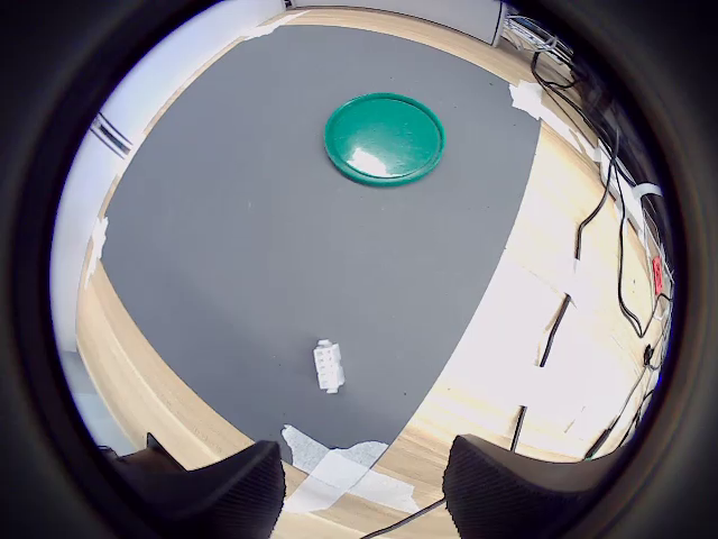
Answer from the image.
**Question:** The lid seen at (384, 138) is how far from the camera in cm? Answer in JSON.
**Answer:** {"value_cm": 20.3}

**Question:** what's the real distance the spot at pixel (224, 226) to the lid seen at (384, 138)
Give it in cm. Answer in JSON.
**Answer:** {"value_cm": 12.8}

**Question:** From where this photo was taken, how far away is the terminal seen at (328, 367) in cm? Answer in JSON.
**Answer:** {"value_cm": 16.5}

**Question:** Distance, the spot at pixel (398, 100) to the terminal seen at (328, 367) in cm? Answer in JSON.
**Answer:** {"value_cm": 19.7}

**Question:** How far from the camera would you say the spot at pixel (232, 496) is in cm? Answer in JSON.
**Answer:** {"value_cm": 4.1}

